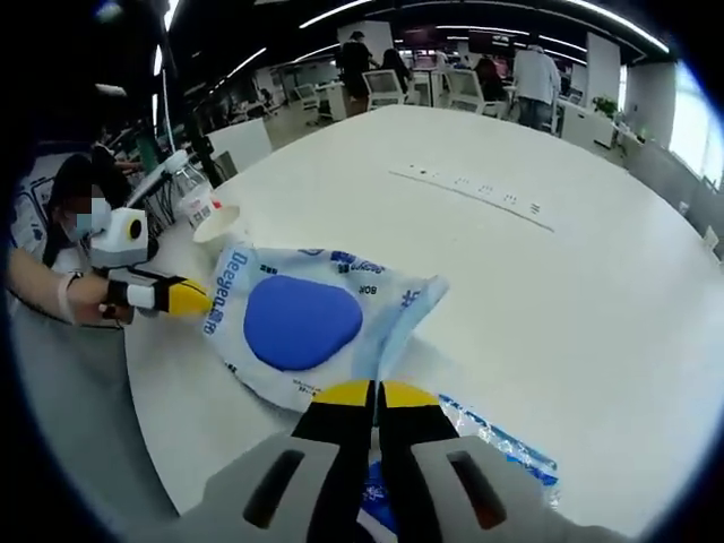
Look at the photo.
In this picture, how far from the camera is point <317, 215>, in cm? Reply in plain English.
Relative to the camera, point <317, 215> sits at a depth of 34 cm.
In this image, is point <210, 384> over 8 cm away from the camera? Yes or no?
Yes.
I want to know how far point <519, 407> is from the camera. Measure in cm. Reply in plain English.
Point <519, 407> has a depth from the camera of 14 cm.
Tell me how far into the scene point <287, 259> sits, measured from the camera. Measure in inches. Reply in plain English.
Point <287, 259> has a depth from the camera of 8 in.
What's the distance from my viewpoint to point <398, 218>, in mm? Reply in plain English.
The camera sees point <398, 218> at a depth of 309 mm.
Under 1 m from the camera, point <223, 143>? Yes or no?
No.
